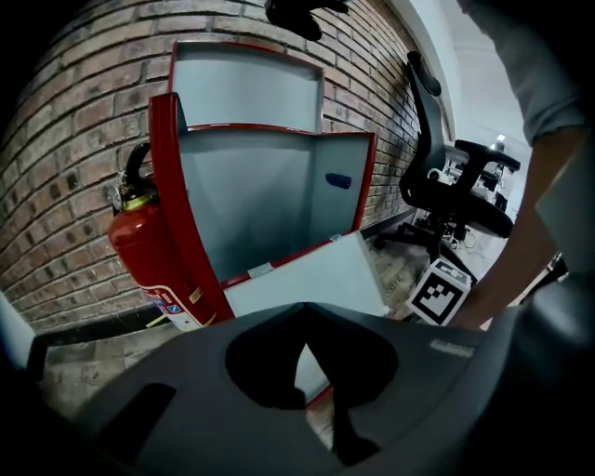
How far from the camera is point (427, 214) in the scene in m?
1.115

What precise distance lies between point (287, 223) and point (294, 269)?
21.5 centimetres

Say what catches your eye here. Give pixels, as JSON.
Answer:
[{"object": "brick wall", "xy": [64, 139]}]

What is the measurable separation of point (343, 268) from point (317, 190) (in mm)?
244

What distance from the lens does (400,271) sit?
628 millimetres

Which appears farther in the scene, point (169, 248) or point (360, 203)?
point (360, 203)

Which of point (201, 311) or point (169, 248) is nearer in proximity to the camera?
point (169, 248)

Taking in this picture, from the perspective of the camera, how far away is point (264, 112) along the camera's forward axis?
0.795 feet

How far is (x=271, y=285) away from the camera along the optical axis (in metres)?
0.212

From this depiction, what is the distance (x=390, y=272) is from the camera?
61.7 cm

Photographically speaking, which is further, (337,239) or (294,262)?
(337,239)

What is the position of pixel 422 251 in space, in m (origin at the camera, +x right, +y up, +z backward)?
(0.841, -0.103, -0.775)

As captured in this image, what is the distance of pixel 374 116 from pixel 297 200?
0.506 meters

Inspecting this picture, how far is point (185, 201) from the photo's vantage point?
0.103 meters

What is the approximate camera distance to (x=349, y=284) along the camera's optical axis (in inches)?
10.86

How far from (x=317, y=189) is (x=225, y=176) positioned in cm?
25.3

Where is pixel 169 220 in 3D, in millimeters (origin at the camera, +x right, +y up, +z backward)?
(-117, 14, -99)

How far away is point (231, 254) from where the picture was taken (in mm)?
356
